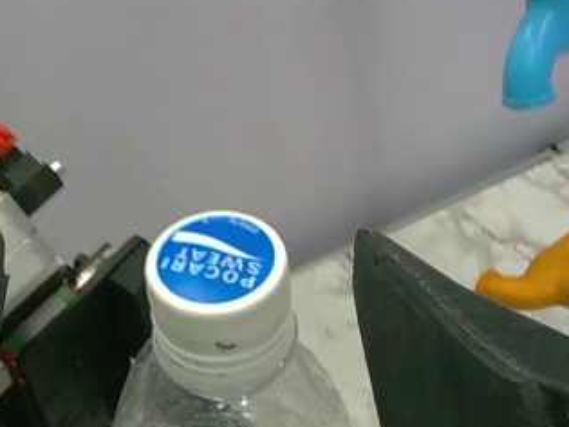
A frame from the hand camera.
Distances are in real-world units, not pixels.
est. distance pixel (179, 140) to pixel (429, 100) = 29 cm
depth to pixel (205, 94) = 66 cm
camera range to pixel (226, 55) = 64 cm
pixel (179, 140) vs pixel (513, 344) farther = pixel (179, 140)
pixel (237, 397) observed depth = 15 cm
estimated depth of pixel (280, 125) = 72 cm
line length pixel (513, 344) to pixel (226, 55) = 58 cm
pixel (429, 100) depth (from camera) = 79 cm
